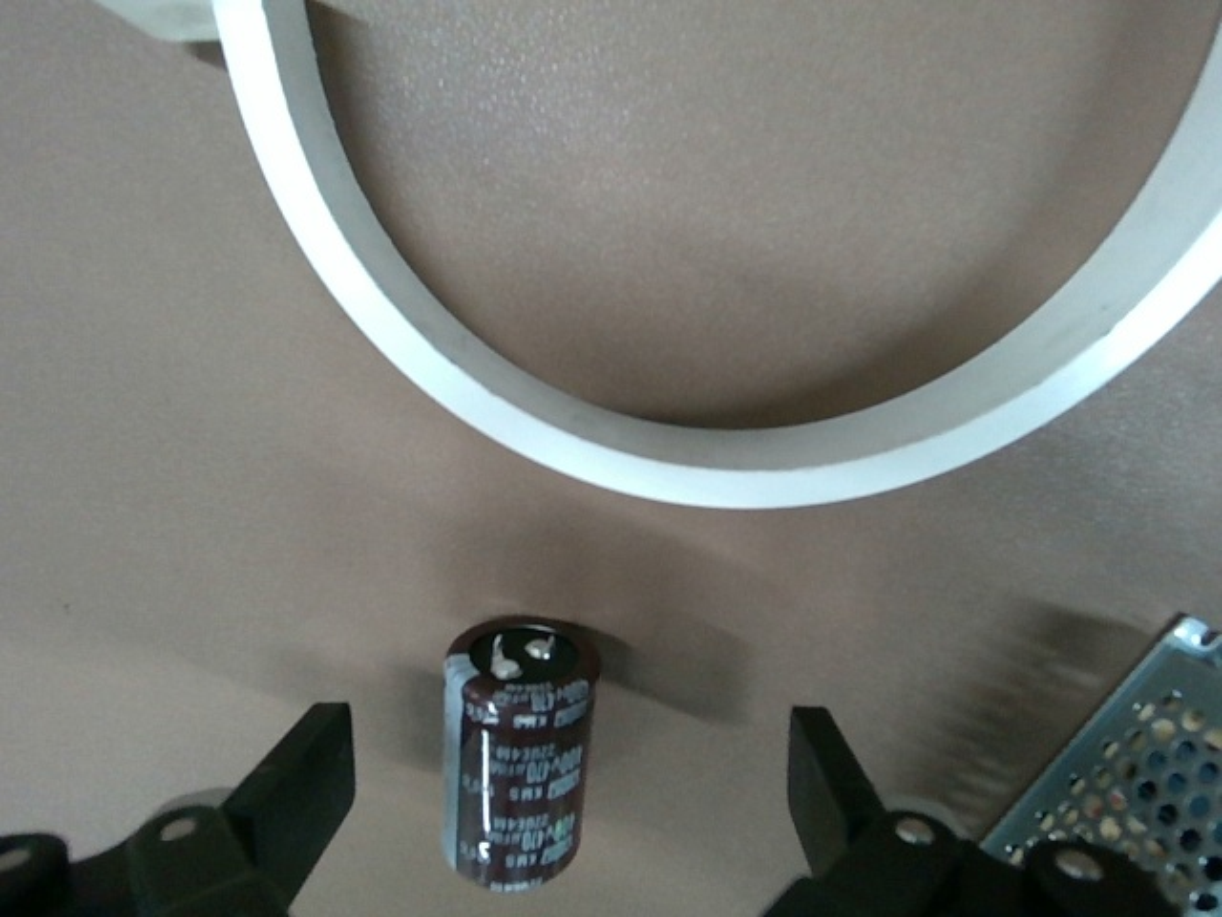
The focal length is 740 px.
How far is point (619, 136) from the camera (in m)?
0.129
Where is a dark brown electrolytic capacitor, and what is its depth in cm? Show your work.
Position in the image: (518, 751)
Edges: (444, 752), (588, 754)
Size in the image = √((588 - 444)² + (754 - 752)²) = 144 px
Actual size ≈ 2.8 cm
Depth = focal length · actual size / size in the image = 740 · 2.8 / 144 = 14.4 cm
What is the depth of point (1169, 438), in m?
0.140
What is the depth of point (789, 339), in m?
0.138
